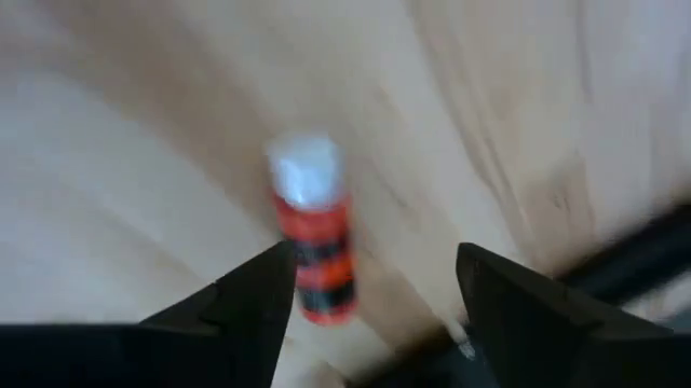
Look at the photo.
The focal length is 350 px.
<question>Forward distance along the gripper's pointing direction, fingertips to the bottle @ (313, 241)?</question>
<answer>Ignoring sideways offset, the bottle @ (313, 241) is ahead of the fingertips along the gripper's axis by 4.9 cm.</answer>
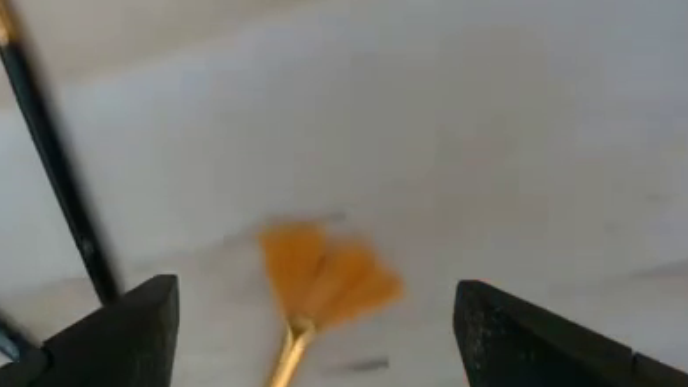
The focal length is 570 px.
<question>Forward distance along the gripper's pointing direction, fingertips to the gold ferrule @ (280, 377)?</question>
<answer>Ignoring sideways offset, the gold ferrule @ (280, 377) is ahead of the fingertips along the gripper's axis by 2.0 cm.</answer>
